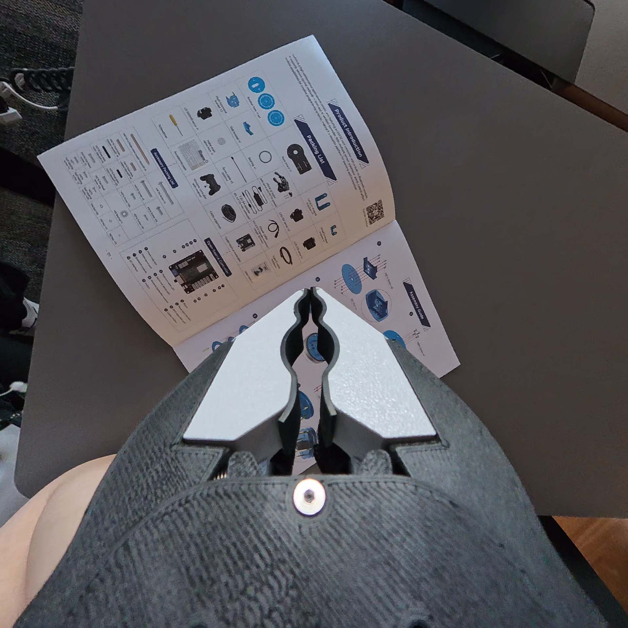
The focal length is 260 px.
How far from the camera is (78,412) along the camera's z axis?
0.863ft

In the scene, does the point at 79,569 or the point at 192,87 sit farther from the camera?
the point at 192,87

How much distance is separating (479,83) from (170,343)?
18.08 inches

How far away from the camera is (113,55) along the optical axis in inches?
9.20

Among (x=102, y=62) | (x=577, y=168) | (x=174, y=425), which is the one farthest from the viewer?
(x=577, y=168)

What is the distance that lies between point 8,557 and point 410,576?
12.16 inches

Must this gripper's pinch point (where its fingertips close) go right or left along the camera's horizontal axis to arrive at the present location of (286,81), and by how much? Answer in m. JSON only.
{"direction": "left", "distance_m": 0.026}

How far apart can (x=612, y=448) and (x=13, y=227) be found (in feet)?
5.218

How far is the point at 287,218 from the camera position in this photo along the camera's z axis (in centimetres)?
26.4

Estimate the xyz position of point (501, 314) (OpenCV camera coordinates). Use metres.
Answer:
(0.254, 0.001, 0.358)

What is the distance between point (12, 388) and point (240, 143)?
0.556 metres

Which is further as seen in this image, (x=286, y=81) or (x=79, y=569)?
(x=286, y=81)

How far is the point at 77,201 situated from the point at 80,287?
7.8 centimetres

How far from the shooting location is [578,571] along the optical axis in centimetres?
47.7

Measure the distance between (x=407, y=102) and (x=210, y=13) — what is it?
21.1 centimetres

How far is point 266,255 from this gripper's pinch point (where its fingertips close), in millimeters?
133

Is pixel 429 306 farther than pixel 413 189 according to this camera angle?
Yes

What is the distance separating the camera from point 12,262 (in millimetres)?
851

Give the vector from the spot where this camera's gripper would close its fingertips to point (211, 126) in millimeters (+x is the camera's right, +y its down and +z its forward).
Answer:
(-96, -165, 97)

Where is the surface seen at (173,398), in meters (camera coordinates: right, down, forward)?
(-0.040, 0.024, 0.075)

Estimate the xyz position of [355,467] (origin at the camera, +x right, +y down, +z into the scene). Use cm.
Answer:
(1.1, 4.2, 7.2)

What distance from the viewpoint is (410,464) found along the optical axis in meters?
0.059

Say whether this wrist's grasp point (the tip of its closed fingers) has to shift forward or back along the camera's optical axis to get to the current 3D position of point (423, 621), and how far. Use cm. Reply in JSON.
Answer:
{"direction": "back", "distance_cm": 11.6}

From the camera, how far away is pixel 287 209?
0.262 meters

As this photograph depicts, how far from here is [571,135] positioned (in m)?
0.347

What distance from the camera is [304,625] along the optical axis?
37 mm

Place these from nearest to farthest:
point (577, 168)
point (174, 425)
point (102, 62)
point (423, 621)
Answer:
point (423, 621) → point (174, 425) → point (102, 62) → point (577, 168)
